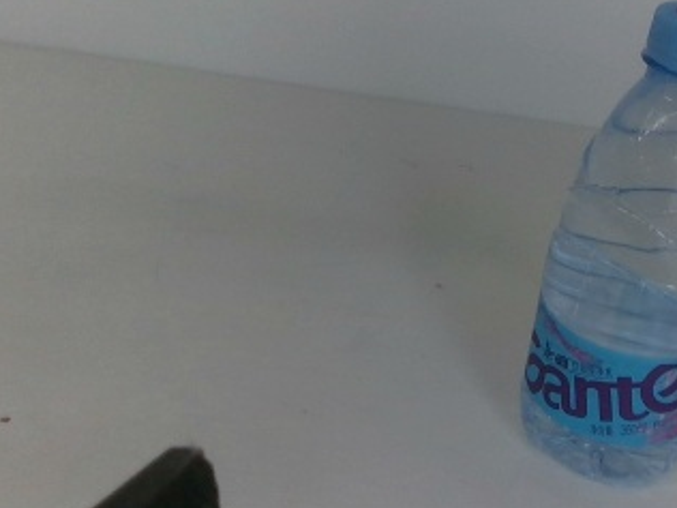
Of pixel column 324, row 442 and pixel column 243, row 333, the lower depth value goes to pixel column 324, row 442.
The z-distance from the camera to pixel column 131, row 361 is 384 millimeters.
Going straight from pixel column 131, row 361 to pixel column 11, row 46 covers 356 millimeters.
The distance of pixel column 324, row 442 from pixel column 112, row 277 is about 138 millimeters.
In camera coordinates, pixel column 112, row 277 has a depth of 435 millimeters.
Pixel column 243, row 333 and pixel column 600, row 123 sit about 322 millimeters from each other.
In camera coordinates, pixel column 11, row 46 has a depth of 663 millimeters.
